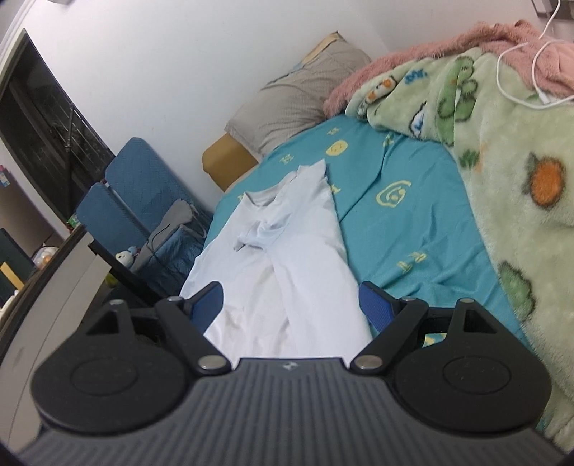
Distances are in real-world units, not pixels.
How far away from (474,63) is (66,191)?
2275 millimetres

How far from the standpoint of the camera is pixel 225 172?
1.233 metres

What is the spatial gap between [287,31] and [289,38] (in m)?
0.041

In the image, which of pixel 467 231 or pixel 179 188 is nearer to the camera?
pixel 467 231

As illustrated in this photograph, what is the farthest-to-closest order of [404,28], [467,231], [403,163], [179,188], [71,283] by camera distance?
[179,188] > [404,28] > [71,283] > [403,163] > [467,231]

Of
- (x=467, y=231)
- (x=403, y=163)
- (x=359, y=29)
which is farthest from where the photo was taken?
(x=359, y=29)

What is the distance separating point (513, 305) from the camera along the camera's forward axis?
0.195 meters

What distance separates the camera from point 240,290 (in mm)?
506

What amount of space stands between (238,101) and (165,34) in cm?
56.0

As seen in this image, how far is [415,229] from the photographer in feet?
1.255

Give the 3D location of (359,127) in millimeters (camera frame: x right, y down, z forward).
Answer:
(211, -294, 776)

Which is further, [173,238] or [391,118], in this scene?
[173,238]

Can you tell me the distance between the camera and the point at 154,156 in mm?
1310

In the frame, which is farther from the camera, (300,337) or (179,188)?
(179,188)

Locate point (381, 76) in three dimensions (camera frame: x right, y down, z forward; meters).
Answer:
(0.252, -0.406, 0.637)

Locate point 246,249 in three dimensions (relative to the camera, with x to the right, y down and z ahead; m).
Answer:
(-0.106, 0.065, 0.624)

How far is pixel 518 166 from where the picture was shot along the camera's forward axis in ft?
0.696

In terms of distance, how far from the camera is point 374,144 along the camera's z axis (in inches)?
25.75

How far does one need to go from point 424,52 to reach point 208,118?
105.6 cm

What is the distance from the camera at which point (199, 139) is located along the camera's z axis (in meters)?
1.299

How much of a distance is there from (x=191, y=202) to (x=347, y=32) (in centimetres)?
122.8

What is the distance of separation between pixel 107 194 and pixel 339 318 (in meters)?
1.604

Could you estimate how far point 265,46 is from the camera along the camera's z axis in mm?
1081
